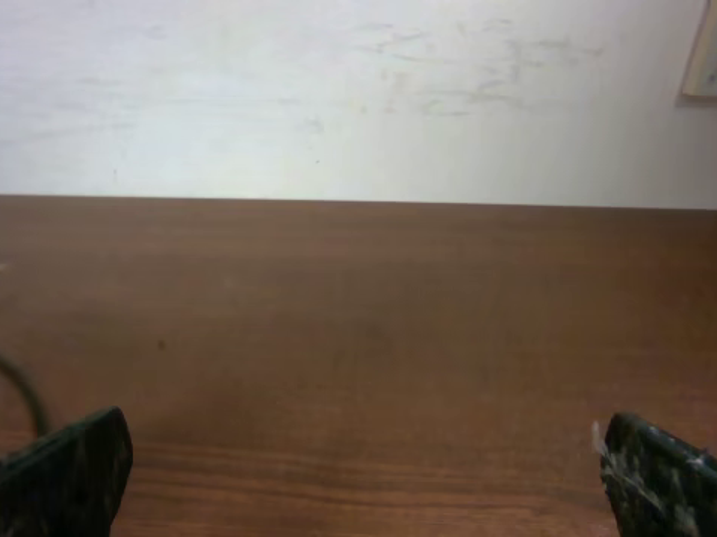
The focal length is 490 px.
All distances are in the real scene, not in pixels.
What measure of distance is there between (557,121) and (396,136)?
7.50 inches

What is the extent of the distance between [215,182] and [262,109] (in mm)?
115

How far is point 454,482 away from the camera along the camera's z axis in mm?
279

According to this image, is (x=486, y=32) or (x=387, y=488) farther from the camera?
(x=486, y=32)

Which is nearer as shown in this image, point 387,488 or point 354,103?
point 387,488

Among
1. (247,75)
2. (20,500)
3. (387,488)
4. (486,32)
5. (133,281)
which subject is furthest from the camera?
(247,75)

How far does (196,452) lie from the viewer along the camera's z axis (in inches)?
11.81

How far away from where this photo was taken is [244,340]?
396 mm

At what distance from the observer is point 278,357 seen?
0.377 m

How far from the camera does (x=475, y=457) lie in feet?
0.966

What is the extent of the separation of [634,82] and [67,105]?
0.663 metres

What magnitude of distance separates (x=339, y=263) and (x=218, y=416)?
0.219m

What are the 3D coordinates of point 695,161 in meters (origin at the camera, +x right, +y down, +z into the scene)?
(0.411, -0.130, 0.578)

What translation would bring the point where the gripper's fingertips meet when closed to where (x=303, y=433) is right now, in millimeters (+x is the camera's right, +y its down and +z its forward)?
(-37, 72, 217)

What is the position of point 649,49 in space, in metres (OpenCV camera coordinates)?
(0.319, -0.240, 0.521)

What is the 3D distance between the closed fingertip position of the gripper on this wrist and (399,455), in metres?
0.218

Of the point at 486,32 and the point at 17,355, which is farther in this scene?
the point at 486,32

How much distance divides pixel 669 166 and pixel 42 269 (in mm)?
722

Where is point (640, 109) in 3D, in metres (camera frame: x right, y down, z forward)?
(0.327, -0.185, 0.552)

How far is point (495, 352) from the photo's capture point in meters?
0.379

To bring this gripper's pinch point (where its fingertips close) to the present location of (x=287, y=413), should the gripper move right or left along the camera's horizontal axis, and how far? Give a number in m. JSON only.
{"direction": "left", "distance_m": 0.049}

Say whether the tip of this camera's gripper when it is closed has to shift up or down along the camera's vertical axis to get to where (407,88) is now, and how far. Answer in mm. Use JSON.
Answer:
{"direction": "up", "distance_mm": 242}

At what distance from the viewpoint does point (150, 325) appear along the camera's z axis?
0.414m

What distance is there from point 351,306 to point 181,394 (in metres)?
0.159

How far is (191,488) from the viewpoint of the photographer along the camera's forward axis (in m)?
0.279

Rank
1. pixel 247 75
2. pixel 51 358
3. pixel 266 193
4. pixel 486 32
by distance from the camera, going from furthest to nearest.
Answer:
pixel 266 193, pixel 247 75, pixel 486 32, pixel 51 358

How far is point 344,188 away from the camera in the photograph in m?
0.619
